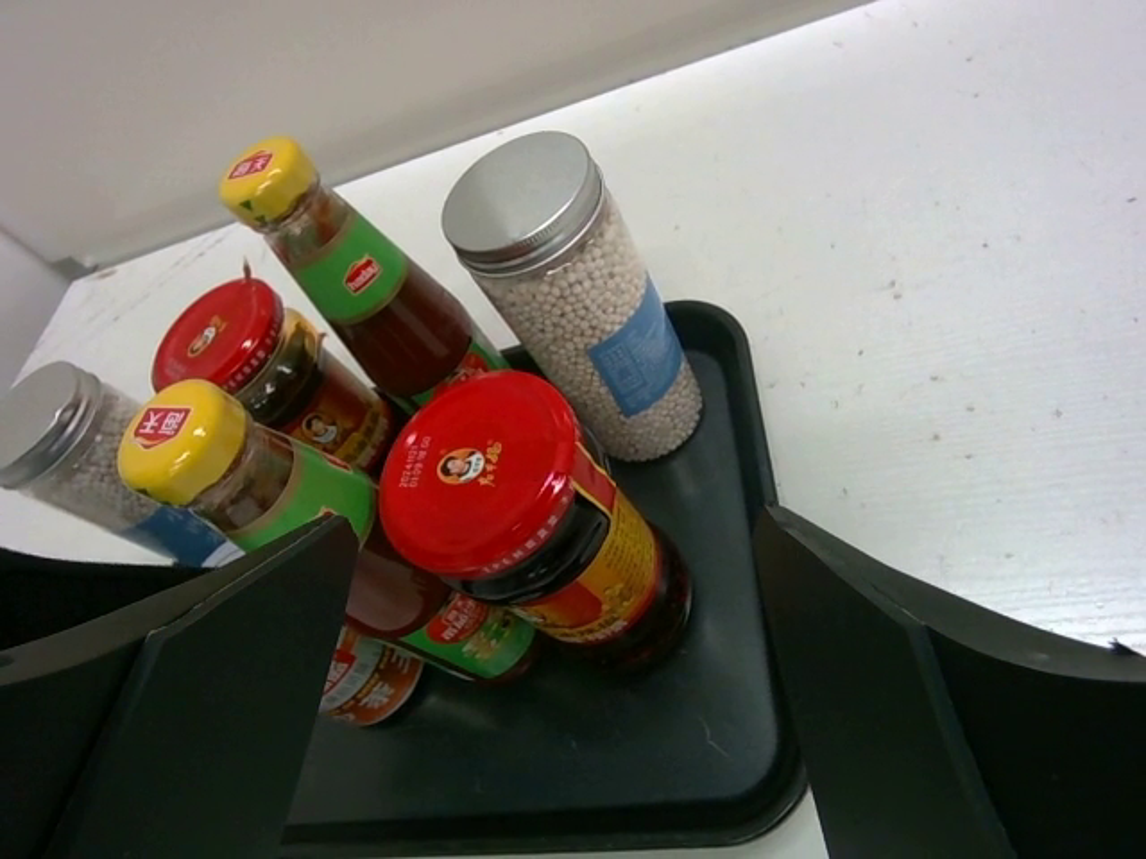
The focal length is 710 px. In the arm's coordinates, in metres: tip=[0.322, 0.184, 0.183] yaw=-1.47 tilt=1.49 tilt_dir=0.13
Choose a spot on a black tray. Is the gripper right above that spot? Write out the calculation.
Black tray: at (570, 759)
Where the gripper would land: (736, 707)
Offset right in the image ~ -0.070 m
Offset up in the image ~ -0.013 m
Image right, in the arm's axes = (cos(yaw), sin(yaw)) = (cos(-1.47), sin(-1.47)) = (0.101, -0.995)
Image up, in the arm's axes = (-sin(yaw), cos(yaw)) = (0.995, 0.101)
Move = offset right * image right + offset up * image up = -0.070 * (0.101, -0.995) + (-0.013) * (0.995, 0.101) = (-0.020, 0.068) m
New position = tip + move = (0.322, 0.184) + (-0.020, 0.068) = (0.302, 0.252) m
Length of the move = sqrt((-0.020)**2 + 0.068**2) = 0.071 m
Lined up (within 0.02 m)? 0.071 >= 0.02, so no
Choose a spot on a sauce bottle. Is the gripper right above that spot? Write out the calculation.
Sauce bottle: at (412, 335)
Where the gripper would land: (736, 707)
Offset right in the image ~ -0.086 m
Offset up in the image ~ 0.130 m
Image right, in the arm's axes = (cos(yaw), sin(yaw)) = (cos(-1.47), sin(-1.47)) = (0.101, -0.995)
Image up, in the arm's axes = (-sin(yaw), cos(yaw)) = (0.995, 0.101)
Move = offset right * image right + offset up * image up = -0.086 * (0.101, -0.995) + 0.130 * (0.995, 0.101) = (0.121, 0.099) m
New position = tip + move = (0.322, 0.184) + (0.121, 0.099) = (0.443, 0.283) m
Length of the move = sqrt(0.121**2 + 0.099**2) = 0.156 m
Lined up (within 0.02 m)? 0.156 >= 0.02, so no
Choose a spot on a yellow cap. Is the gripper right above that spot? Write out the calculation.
Yellow cap: at (185, 437)
Where the gripper would land: (736, 707)
Offset right in the image ~ -0.087 m
Offset up in the image ~ 0.031 m
Image right, in the arm's axes = (cos(yaw), sin(yaw)) = (cos(-1.47), sin(-1.47)) = (0.101, -0.995)
Image up, in the arm's axes = (-sin(yaw), cos(yaw)) = (0.995, 0.101)
Move = offset right * image right + offset up * image up = -0.087 * (0.101, -0.995) + 0.031 * (0.995, 0.101) = (0.022, 0.090) m
New position = tip + move = (0.322, 0.184) + (0.022, 0.090) = (0.344, 0.274) m
Length of the move = sqrt(0.022**2 + 0.090**2) = 0.093 m
Lined up (within 0.02 m)? 0.093 >= 0.02, so no
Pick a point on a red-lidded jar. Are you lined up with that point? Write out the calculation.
Red-lidded jar: at (504, 505)
Where the gripper would land: (736, 707)
Offset right in the image ~ -0.028 m
Offset up in the image ~ 0.026 m
Image right, in the arm's axes = (cos(yaw), sin(yaw)) = (cos(-1.47), sin(-1.47)) = (0.101, -0.995)
Image up, in the arm's axes = (-sin(yaw), cos(yaw)) = (0.995, 0.101)
Move = offset right * image right + offset up * image up = -0.028 * (0.101, -0.995) + 0.026 * (0.995, 0.101) = (0.023, 0.030) m
New position = tip + move = (0.322, 0.184) + (0.023, 0.030) = (0.345, 0.214) m
Length of the move = sqrt(0.023**2 + 0.030**2) = 0.038 m
Lined up (within 0.02 m)? 0.038 >= 0.02, so no
